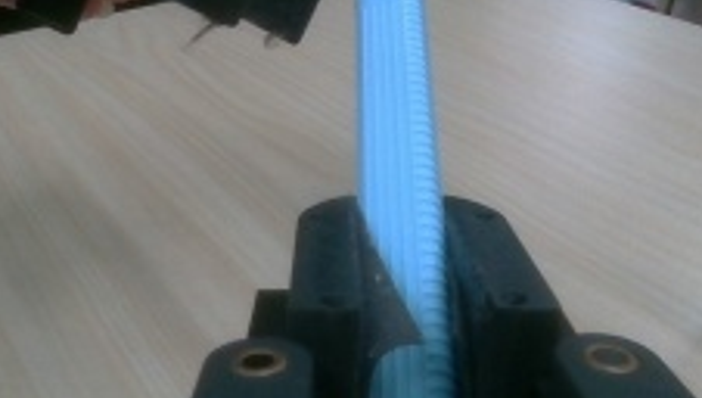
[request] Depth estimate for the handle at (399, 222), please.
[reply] 8.6 cm
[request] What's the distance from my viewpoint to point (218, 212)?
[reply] 27.9 cm
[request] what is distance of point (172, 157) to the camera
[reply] 31.5 cm
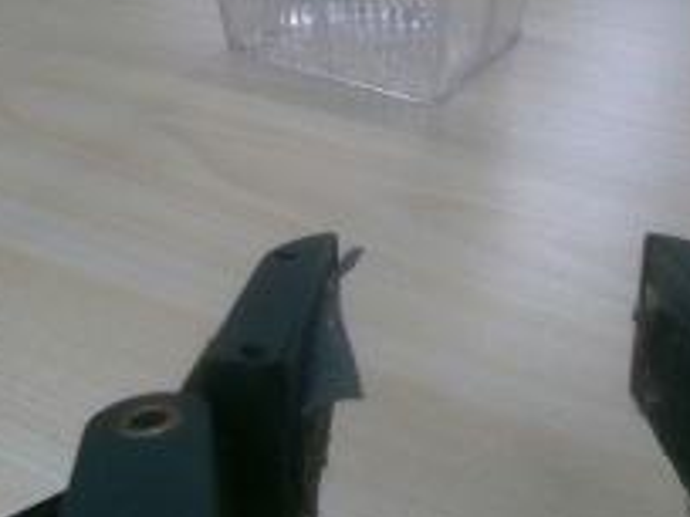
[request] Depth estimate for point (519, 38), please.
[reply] 30.2 cm
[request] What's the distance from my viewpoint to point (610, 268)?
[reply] 18.9 cm
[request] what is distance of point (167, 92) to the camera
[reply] 27.4 cm
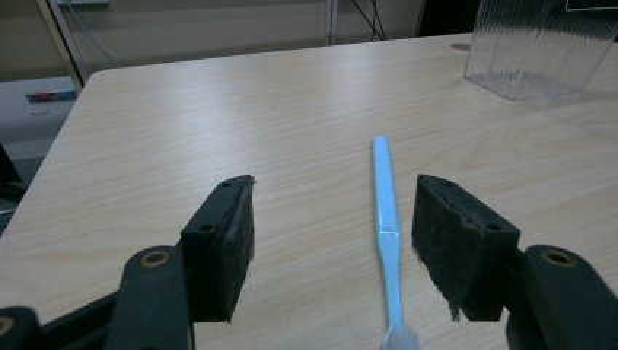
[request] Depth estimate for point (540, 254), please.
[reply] 6.4 cm
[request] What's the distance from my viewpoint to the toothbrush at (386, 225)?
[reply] 17.0 cm
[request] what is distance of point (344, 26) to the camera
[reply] 159.9 cm
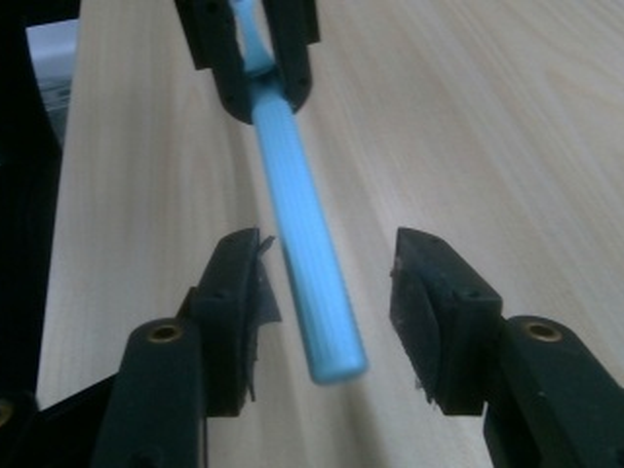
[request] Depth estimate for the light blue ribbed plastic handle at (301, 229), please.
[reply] 10.5 cm
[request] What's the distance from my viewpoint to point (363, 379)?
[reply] 14.0 cm
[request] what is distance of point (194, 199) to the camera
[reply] 18.0 cm
